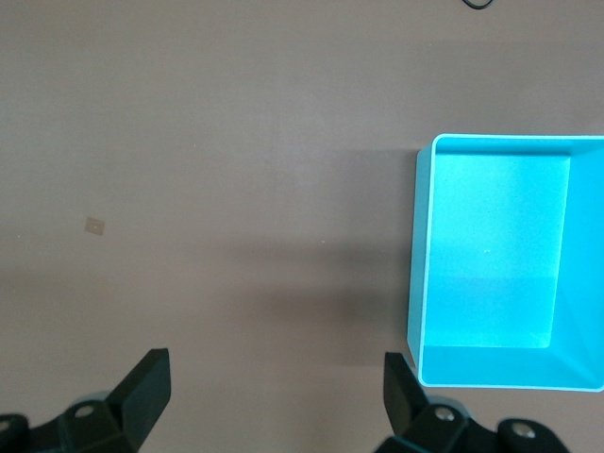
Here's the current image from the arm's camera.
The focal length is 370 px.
The cyan bin at pixel (419, 264) lies at roughly 49 centimeters from the camera.
Pixel (323, 146) lies at roughly 53 centimeters from the camera.
Pixel (549, 394) lies at roughly 57 centimeters from the camera.
Pixel (22, 33) lies at roughly 53 centimeters from the camera.
